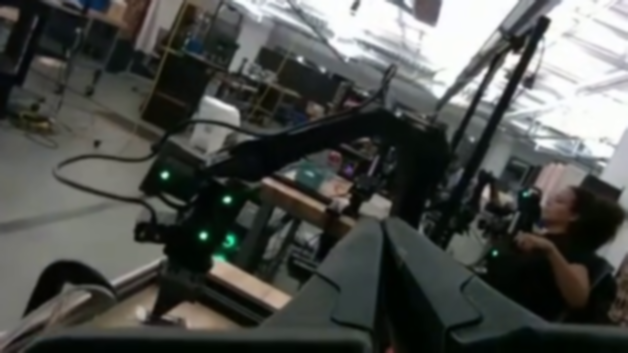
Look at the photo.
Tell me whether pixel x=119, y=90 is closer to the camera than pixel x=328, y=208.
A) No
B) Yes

A)

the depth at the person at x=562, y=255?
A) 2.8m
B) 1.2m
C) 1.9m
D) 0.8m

C)

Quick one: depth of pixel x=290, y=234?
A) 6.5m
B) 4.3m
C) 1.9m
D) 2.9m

D)

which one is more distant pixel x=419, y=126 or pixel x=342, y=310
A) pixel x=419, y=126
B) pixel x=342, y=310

A)

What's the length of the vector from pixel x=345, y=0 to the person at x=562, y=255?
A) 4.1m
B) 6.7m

A)

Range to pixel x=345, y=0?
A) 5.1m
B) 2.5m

A)

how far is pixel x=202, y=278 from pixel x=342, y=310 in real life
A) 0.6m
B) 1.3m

A)

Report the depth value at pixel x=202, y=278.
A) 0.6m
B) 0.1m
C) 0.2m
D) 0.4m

A)

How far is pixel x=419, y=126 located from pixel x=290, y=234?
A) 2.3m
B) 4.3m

A)

